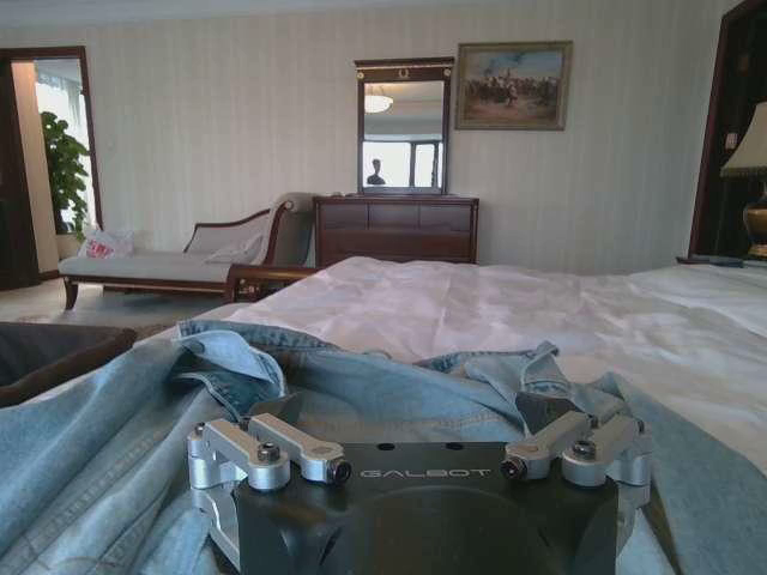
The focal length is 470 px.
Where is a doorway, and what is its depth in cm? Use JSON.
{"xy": [46, 131], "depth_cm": 465.2}
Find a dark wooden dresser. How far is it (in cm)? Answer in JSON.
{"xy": [398, 228], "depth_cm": 332.7}
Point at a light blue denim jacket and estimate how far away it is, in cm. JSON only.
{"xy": [94, 494], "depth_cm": 36.3}
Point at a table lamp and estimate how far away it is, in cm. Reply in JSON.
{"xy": [747, 162], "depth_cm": 217.4}
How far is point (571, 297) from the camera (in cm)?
131.9
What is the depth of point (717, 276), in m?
1.329
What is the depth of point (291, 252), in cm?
348.6
